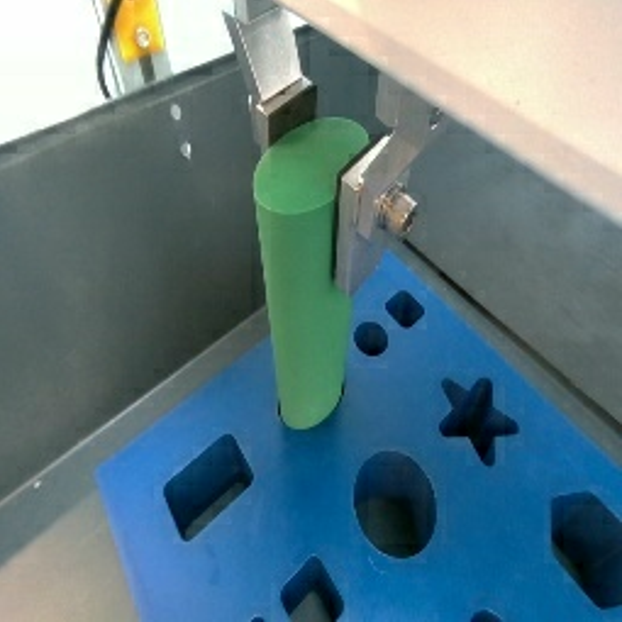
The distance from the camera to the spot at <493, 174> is 13 inches.
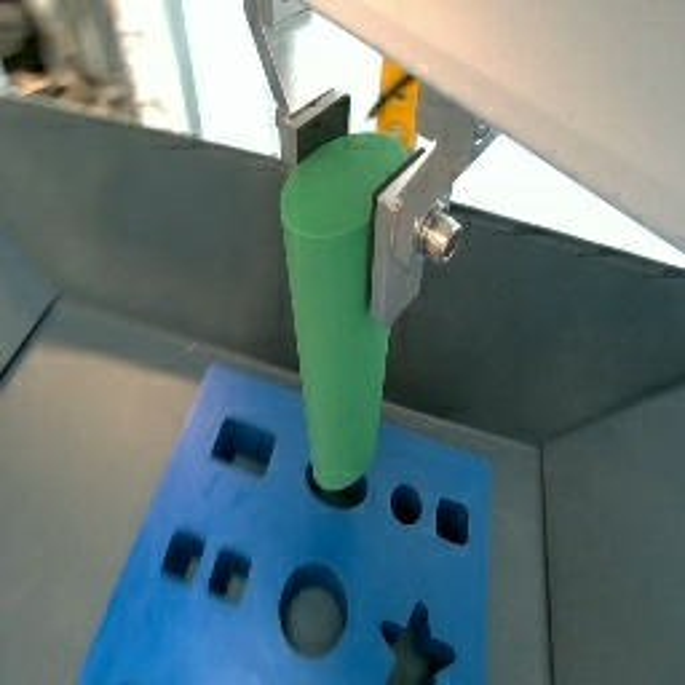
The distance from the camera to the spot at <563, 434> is 14 inches.
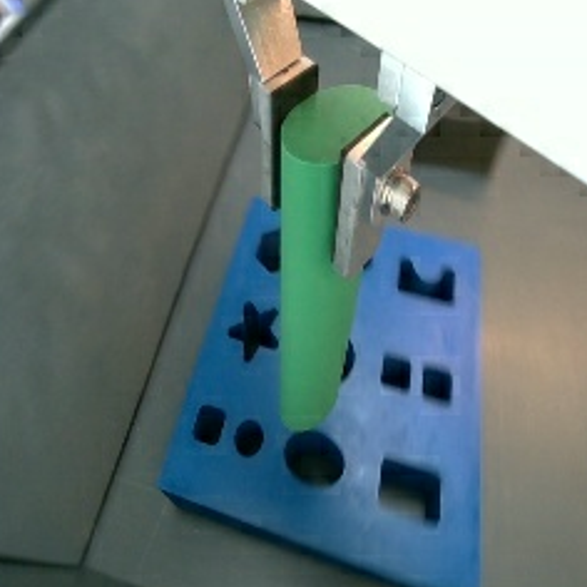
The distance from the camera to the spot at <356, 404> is 12 inches.
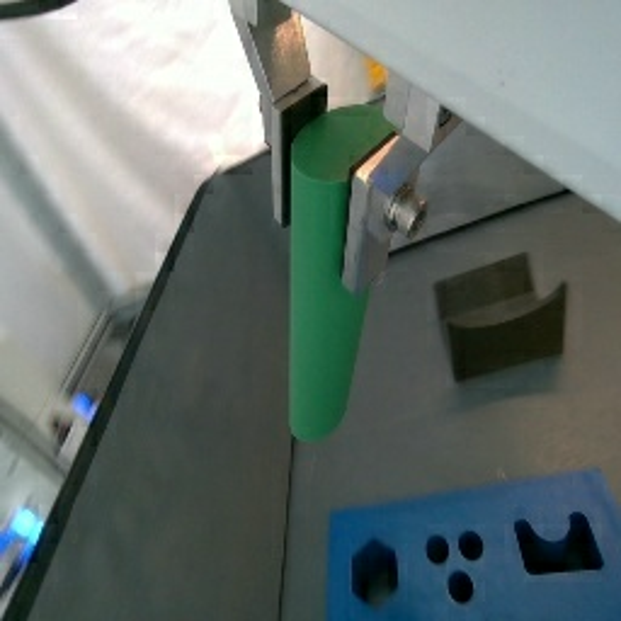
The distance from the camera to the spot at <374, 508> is 14 inches.
